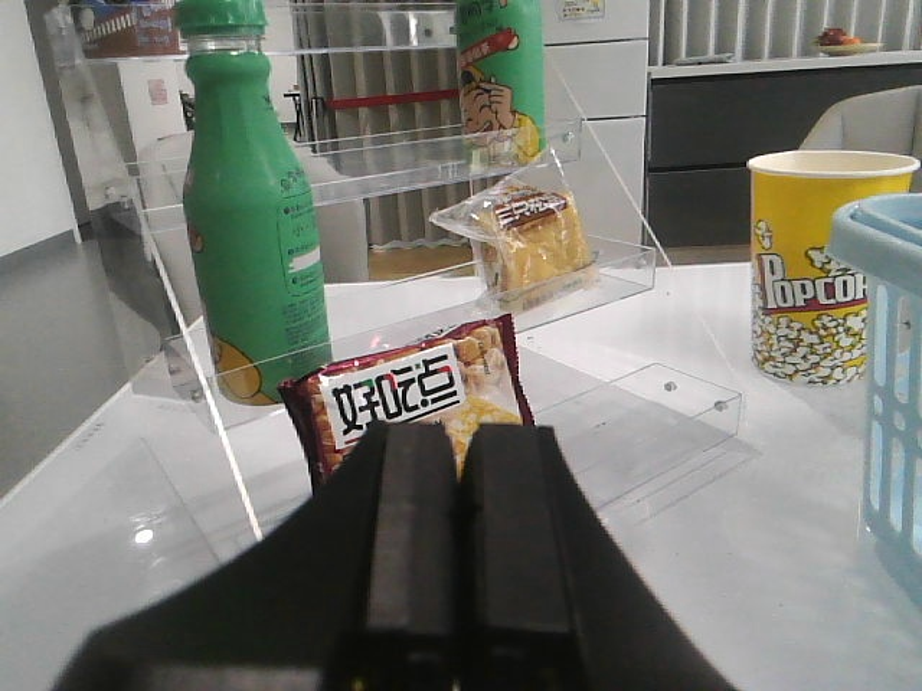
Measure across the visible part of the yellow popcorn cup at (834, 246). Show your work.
Physical size ≈ 19.8 cm
Edges: (834, 150), (834, 385)
Size in the image = 385 − 150 = 235 px
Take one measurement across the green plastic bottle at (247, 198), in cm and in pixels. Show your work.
Physical size ≈ 6.4 cm
Edges: (183, 208), (311, 189)
Size in the image = √((311 − 183)² + (208 − 189)²) = 129 px
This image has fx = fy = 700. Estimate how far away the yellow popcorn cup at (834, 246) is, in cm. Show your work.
Depth = focal length × physical size / size in the image = 700 × 19.8 / 235 = 59.0 cm
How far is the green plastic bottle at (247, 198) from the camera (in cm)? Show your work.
Depth = focal length × physical size / size in the image = 700 × 6.4 / 129 = 34.7 cm
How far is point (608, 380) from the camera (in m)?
0.611
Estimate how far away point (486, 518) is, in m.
0.087
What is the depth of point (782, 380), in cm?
58.7
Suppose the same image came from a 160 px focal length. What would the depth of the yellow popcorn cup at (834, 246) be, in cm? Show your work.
Depth = focal length × physical size / size in the image = 160 × 19.8 / 235 = 13.5 cm
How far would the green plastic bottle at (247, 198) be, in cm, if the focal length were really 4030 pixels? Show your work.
Depth = focal length × physical size / size in the image = 4030 × 6.4 / 129 = 199.9 cm
